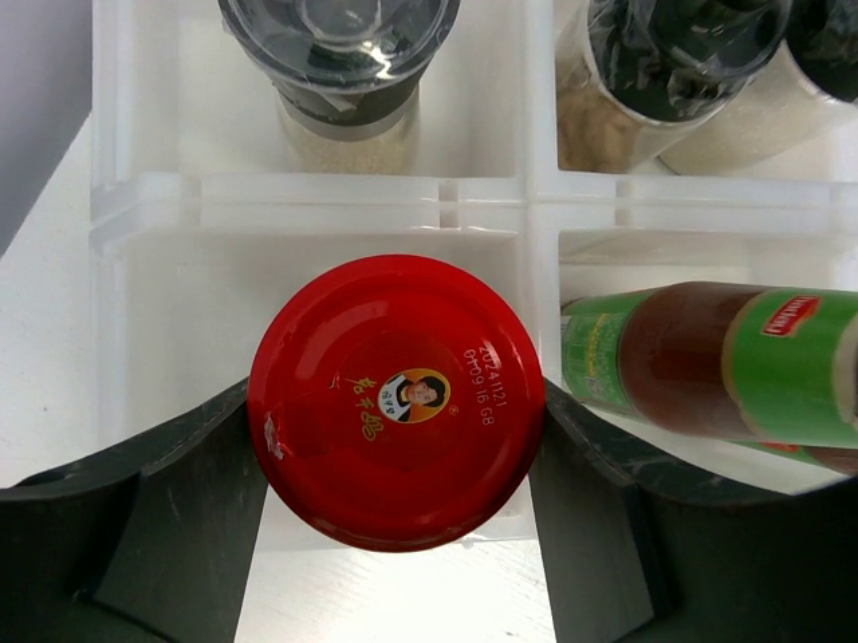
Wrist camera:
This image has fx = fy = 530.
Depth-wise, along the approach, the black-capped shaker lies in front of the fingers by six centimetres.
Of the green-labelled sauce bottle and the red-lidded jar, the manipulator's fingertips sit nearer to the red-lidded jar.
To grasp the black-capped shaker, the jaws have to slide left.
